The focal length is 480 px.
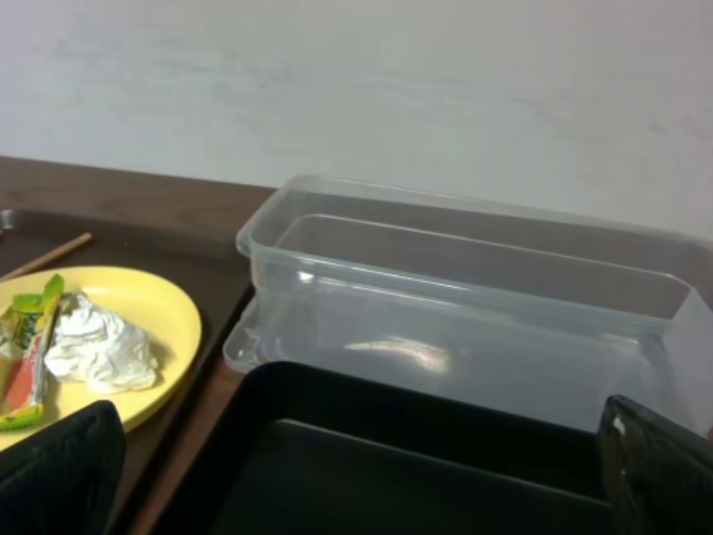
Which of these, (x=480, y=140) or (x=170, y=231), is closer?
(x=170, y=231)

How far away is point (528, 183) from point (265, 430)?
0.433 meters

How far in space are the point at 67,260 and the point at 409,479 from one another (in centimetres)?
35.1

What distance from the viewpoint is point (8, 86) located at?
1.917 feet

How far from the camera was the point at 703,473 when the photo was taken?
0.068 m

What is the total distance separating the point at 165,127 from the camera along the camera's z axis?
588mm

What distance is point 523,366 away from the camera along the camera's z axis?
0.301m

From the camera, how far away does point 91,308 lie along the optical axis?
0.294 meters

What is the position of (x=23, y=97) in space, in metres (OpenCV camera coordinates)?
(-0.416, -0.212, 0.589)

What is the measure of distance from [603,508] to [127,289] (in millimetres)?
366

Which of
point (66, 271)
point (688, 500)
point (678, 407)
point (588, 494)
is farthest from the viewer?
point (66, 271)

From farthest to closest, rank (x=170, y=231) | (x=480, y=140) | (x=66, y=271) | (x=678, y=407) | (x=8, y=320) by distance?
(x=480, y=140)
(x=170, y=231)
(x=66, y=271)
(x=8, y=320)
(x=678, y=407)

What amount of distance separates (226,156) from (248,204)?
0.079m

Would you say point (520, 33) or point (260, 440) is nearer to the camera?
point (260, 440)

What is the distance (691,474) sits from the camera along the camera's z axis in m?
0.071

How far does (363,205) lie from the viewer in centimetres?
37.5

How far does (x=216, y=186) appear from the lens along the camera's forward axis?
23.73 inches

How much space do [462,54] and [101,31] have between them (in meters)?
0.406

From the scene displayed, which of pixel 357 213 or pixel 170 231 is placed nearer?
pixel 357 213

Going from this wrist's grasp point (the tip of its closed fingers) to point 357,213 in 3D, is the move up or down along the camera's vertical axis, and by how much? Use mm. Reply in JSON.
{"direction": "up", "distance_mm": 77}

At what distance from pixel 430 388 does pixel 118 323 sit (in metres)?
0.201

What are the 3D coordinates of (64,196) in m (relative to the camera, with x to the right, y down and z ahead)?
(-0.333, -0.081, 0.542)

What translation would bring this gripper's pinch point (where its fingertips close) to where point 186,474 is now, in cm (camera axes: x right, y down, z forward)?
(-7.7, 6.1, 12.5)

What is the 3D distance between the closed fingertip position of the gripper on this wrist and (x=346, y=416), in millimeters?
199

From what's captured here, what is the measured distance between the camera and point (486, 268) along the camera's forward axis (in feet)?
1.279

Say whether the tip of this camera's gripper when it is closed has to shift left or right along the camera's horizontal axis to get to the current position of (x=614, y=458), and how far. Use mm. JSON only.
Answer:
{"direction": "right", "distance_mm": 50}

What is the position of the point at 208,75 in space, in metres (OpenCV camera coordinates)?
(-0.171, -0.222, 0.551)
